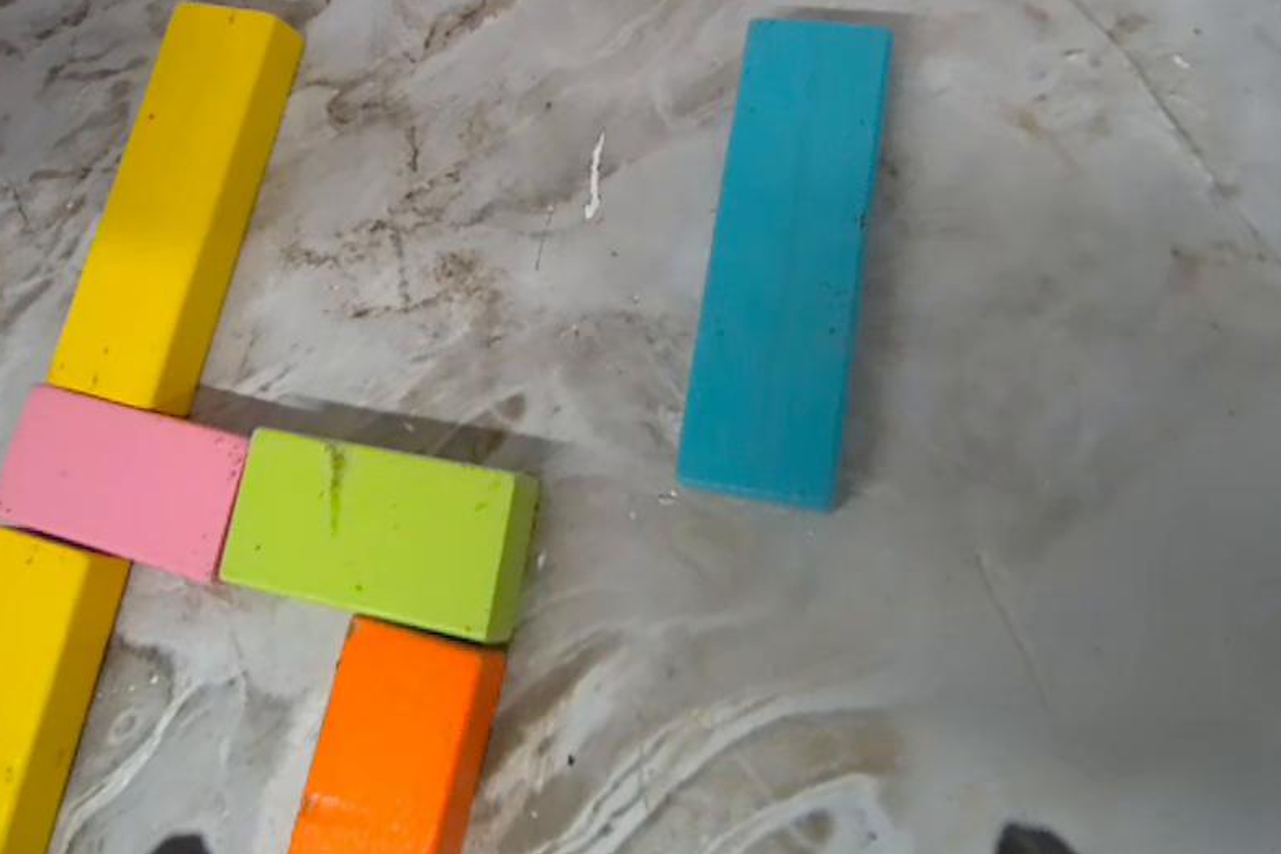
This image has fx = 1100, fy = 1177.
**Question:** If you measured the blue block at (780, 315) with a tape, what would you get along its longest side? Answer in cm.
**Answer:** 8.8

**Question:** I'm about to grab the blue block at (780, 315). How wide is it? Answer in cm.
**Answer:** 2.9

